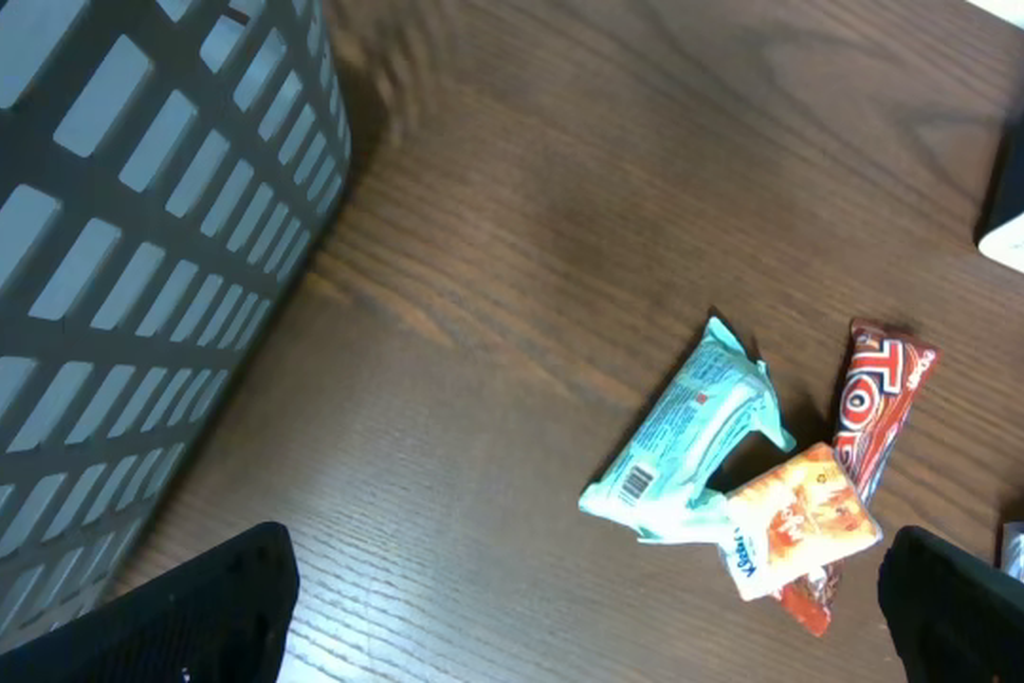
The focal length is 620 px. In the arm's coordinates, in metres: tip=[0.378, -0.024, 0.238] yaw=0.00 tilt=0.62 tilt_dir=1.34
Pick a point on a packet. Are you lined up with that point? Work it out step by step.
Packet: at (717, 405)
Spot straight below the gripper: (506, 467)
Error right in the image ≈ 0.103 m
Error up in the image ≈ 0.034 m
Image right, in the arm's axes = (cos(yaw), sin(yaw)) = (cos(0.00), sin(0.00)) = (1.000, 0.000)
Image up, in the arm's axes = (-sin(yaw), cos(yaw)) = (0.000, 1.000)
Move = error right × image right + error up × image up = 0.103 × (1.000, 0.000) + 0.034 × (0.000, 1.000) = (0.103, 0.034) m
Target = tip + move = (0.378, -0.024) + (0.103, 0.034) = (0.481, 0.010) m
Distance to move = √(0.103² + 0.034²) = 0.108 m
Lined up (within 0.02 m)? 0.108 ≥ 0.02, so no
